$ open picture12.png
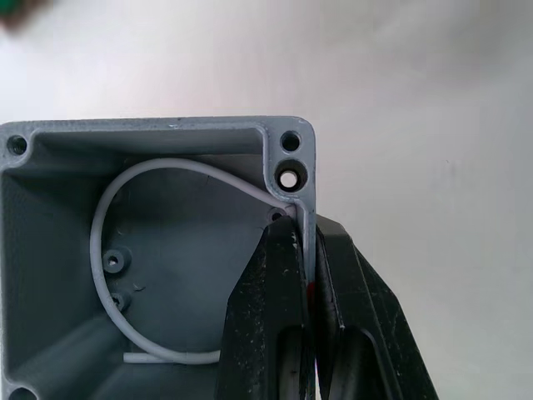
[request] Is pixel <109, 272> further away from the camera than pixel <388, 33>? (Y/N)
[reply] N
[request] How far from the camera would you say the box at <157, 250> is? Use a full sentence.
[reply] The box at <157, 250> lies at roughly 108 millimetres from the camera.
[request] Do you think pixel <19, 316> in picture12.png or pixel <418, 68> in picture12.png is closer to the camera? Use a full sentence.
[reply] Between pixel <19, 316> in picture12.png and pixel <418, 68> in picture12.png, the lens is nearest to pixel <19, 316> in picture12.png.
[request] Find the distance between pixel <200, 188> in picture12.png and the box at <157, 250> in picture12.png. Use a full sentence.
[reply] The 3D distance between pixel <200, 188> in picture12.png and the box at <157, 250> in picture12.png comes to 25 millimetres.
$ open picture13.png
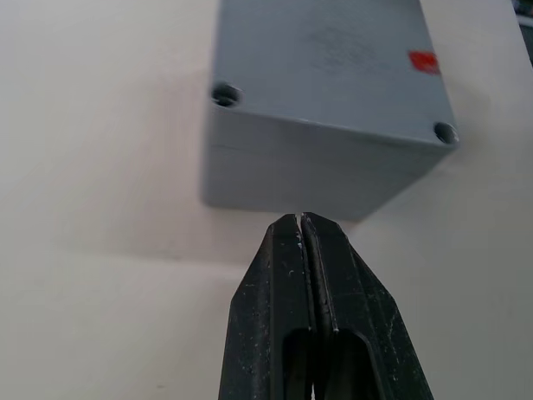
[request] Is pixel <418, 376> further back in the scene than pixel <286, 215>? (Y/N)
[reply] N
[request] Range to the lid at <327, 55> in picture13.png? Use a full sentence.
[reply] The distance between the camera and the lid at <327, 55> in picture13.png comes out to 104 millimetres.
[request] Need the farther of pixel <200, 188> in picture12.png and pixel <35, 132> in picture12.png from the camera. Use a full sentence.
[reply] Comparing pixel <200, 188> in picture12.png with pixel <35, 132> in picture12.png, the object at greater depth is pixel <200, 188> in picture12.png.
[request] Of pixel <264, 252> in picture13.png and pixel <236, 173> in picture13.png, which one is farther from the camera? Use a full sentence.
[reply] Between pixel <236, 173> in picture13.png and pixel <264, 252> in picture13.png, the one lying at greater depth is pixel <236, 173> in picture13.png.
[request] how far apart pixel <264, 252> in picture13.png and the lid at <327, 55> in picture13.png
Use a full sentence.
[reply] Between pixel <264, 252> in picture13.png and the lid at <327, 55> in picture13.png, the distance is 65 millimetres.
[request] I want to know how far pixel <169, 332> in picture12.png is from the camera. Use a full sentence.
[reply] Measured from the camera, pixel <169, 332> in picture12.png is 110 millimetres away.
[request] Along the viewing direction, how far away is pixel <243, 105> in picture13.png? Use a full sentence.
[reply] The estimated depth of pixel <243, 105> in picture13.png from the camera is 88 millimetres.
